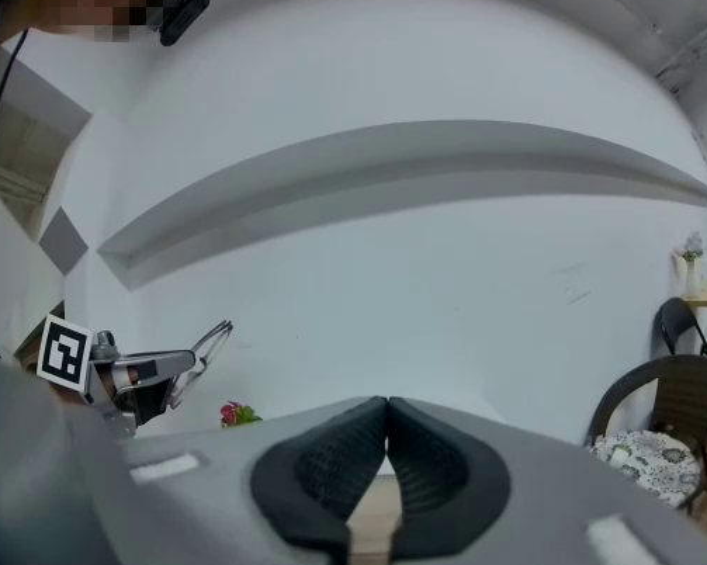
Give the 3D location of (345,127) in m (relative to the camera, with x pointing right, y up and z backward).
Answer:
(-0.030, 0.366, -0.445)

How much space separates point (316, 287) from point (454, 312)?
386mm

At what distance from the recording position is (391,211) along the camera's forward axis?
582 mm

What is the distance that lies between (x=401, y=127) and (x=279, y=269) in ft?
1.623

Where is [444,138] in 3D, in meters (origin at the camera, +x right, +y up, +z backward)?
(0.237, 0.402, -0.487)

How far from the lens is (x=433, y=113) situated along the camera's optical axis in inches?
16.64

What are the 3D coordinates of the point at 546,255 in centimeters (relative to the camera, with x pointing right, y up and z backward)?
(60.4, 9.6, -50.7)

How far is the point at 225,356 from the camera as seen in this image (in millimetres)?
607

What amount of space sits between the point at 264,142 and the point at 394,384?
70.9 cm

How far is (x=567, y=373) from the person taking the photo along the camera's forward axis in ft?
1.494

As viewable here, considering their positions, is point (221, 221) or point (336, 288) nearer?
point (336, 288)

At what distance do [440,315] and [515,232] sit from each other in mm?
356

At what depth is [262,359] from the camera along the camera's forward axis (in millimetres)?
589

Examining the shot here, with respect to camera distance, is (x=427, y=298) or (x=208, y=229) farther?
(x=208, y=229)

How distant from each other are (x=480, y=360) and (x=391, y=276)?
1.151 feet

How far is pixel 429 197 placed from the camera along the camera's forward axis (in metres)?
0.572

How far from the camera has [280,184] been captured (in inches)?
24.16

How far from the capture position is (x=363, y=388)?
0.544 meters

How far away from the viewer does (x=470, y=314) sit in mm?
525

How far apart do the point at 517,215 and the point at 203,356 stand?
110.8cm
